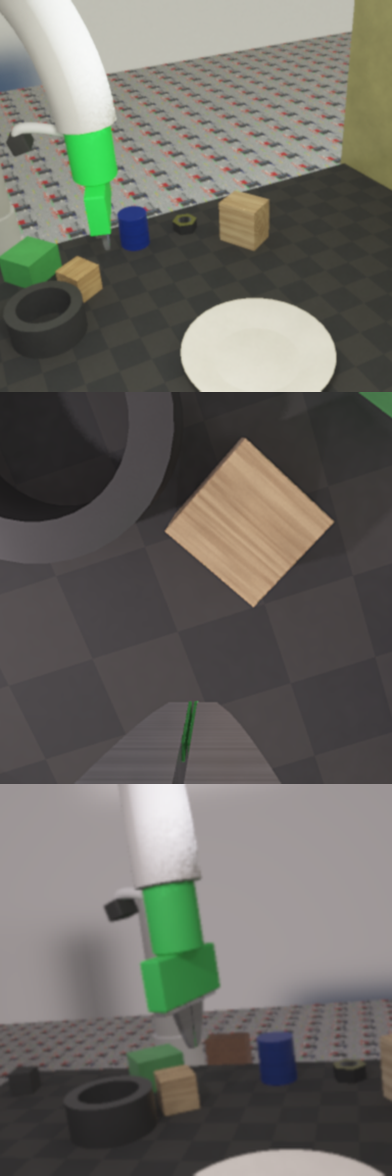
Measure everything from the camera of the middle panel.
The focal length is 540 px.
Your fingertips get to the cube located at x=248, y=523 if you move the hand 1.9 cm right, 5.5 cm up and 4.4 cm forward.
